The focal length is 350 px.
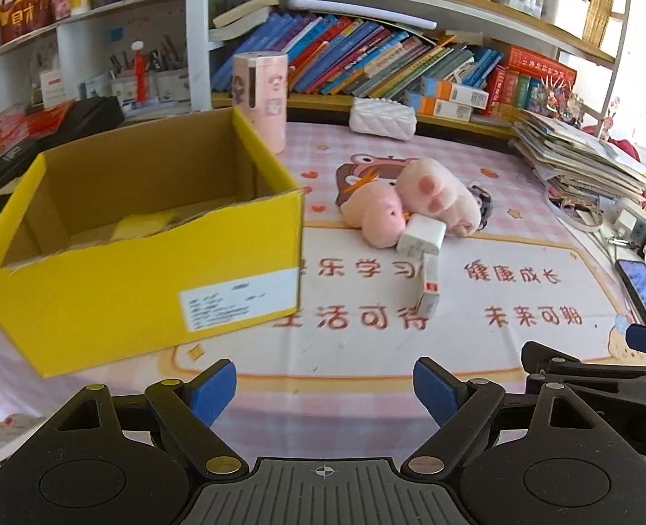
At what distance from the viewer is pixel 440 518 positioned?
1.66 inches

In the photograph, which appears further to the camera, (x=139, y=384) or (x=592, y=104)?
(x=592, y=104)

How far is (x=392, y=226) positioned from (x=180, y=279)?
0.700ft

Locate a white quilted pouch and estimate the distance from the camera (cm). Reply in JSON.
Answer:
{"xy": [383, 118], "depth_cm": 58.5}

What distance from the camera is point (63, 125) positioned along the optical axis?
0.542 m

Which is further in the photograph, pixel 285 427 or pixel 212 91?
pixel 212 91

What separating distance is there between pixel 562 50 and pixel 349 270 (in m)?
0.990

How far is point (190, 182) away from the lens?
38.1 cm

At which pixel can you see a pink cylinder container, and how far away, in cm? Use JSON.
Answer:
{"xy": [262, 99], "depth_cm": 45.3}

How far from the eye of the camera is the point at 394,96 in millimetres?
692

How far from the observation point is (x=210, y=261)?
0.214 metres

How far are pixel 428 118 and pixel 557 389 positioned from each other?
2.270ft

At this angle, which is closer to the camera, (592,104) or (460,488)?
(460,488)

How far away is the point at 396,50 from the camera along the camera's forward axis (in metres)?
0.630

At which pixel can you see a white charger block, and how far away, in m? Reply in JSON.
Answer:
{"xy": [420, 234], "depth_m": 0.344}

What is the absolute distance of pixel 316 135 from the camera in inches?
23.91

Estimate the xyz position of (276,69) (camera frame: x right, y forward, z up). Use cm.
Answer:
(-6.6, 43.6, 27.5)

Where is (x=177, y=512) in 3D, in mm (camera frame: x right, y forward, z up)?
(-25, 43, -41)

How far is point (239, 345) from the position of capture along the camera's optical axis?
0.850 ft

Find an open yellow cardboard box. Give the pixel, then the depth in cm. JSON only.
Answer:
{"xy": [149, 294], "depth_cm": 20.8}

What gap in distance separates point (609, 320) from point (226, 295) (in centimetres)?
41.7
